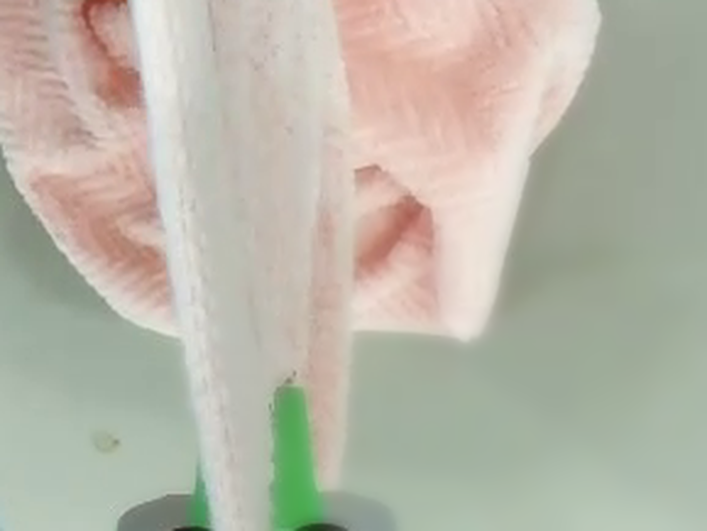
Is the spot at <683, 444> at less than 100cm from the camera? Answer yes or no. yes
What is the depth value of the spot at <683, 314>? It's about 47.5cm away.
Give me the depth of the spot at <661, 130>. Close to 44.0cm.
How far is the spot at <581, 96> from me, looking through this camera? Approximately 43.9cm.
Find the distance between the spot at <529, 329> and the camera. 48.7cm, roughly.
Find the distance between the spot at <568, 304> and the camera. Maybe 47.9cm.
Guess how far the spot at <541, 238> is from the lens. The camera is 46.7cm from the spot at <541, 238>.
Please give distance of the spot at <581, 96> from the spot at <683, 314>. 13.7cm
